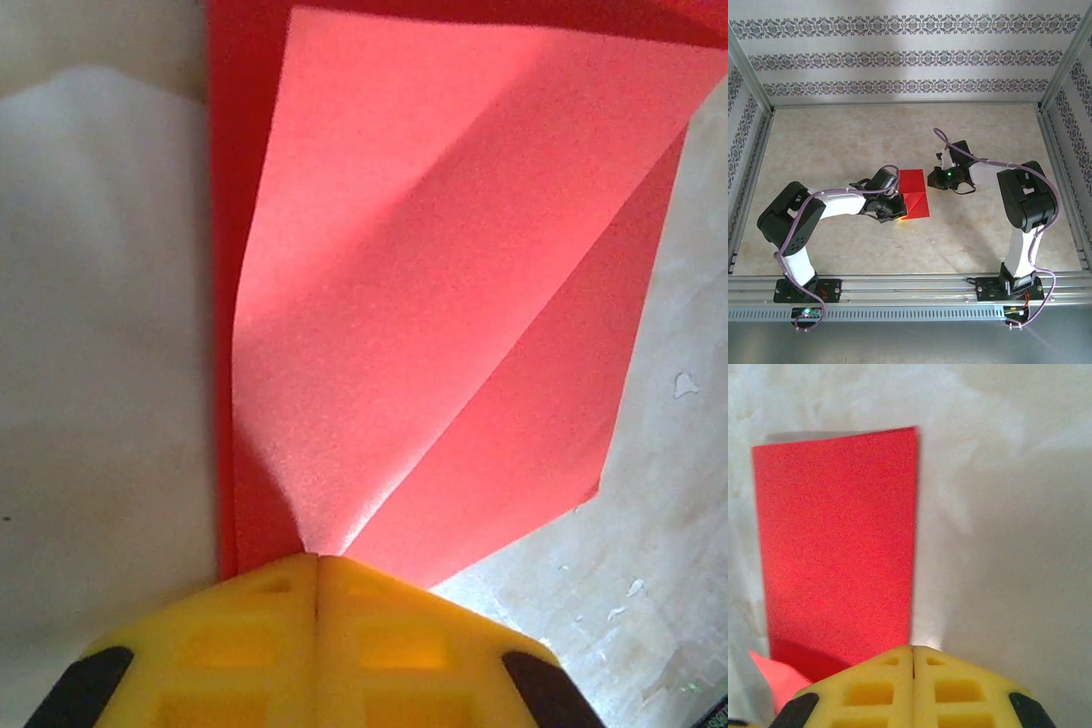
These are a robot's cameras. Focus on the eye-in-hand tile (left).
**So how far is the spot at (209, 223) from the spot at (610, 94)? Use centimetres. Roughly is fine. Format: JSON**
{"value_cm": 6}

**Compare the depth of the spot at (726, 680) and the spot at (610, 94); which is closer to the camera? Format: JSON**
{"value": "spot at (610, 94)"}

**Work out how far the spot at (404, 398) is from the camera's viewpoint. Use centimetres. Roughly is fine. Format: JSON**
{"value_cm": 9}

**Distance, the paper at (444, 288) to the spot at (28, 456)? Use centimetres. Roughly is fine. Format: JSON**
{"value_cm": 6}

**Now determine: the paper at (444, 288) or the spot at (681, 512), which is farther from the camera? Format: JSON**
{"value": "spot at (681, 512)"}

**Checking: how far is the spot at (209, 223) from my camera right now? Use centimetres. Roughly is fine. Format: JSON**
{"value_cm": 6}

